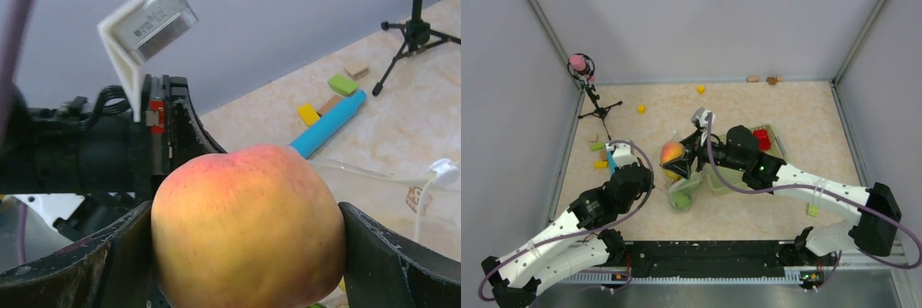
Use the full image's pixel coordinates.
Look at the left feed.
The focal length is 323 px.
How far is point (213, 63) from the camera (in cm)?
64.3
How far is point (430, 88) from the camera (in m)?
0.53
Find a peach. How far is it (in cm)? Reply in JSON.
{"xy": [248, 238], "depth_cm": 10.5}
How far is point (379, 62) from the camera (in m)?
0.59
